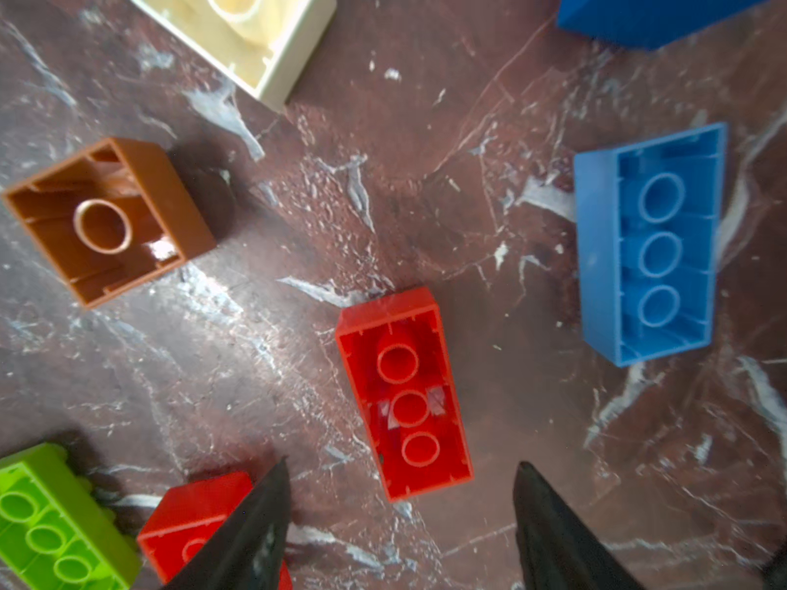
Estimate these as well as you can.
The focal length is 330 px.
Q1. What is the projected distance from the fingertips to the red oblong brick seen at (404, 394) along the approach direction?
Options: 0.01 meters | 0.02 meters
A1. 0.02 meters

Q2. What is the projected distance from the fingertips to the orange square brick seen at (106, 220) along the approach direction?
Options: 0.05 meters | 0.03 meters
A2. 0.03 meters

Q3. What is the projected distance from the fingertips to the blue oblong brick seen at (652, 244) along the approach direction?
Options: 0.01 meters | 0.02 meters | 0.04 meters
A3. 0.04 meters

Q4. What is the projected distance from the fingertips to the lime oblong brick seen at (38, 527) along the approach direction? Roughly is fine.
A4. 0.01 meters.

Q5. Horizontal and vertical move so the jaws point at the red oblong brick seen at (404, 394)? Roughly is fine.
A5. Right: 0.00 meters, then up: 0.01 meters.

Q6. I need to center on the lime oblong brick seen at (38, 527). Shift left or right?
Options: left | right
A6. left

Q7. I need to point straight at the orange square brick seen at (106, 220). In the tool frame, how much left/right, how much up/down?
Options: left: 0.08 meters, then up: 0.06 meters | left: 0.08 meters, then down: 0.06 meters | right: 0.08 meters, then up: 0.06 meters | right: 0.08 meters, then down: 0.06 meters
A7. left: 0.08 meters, then up: 0.06 meters

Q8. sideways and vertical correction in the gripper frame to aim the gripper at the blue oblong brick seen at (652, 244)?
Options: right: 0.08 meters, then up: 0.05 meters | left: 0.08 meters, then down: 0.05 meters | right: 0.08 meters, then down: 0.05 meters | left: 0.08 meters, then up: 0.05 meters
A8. right: 0.08 meters, then up: 0.05 meters

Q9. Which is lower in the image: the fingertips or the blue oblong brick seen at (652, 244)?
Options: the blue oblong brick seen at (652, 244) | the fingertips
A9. the fingertips

